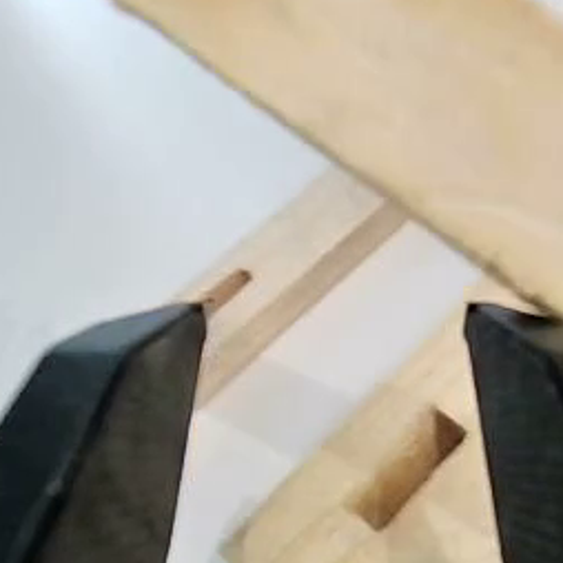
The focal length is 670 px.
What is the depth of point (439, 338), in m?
0.20
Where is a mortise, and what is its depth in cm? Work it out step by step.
Pixel: (433, 435)
Edges: (363, 517), (449, 419)
Size in pixels = sqrt((449 - 363)^2 + (517 - 419)^2) = 130 px
True size: about 3.5 cm
Depth = focal length * true size / size in pixels = 670 * 3.5 / 130 = 18.0 cm
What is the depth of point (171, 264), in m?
0.30
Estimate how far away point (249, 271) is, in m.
0.28
